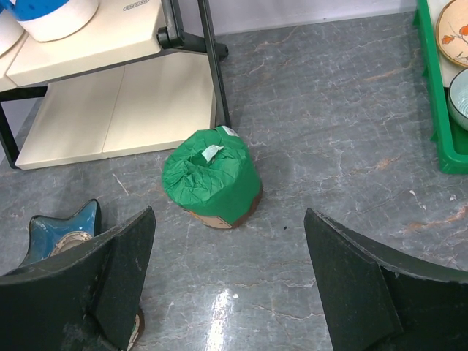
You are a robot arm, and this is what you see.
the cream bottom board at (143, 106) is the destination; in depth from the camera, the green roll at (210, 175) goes farther
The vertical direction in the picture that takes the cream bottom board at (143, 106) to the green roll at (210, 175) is down.
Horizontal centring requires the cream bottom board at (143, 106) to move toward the right.
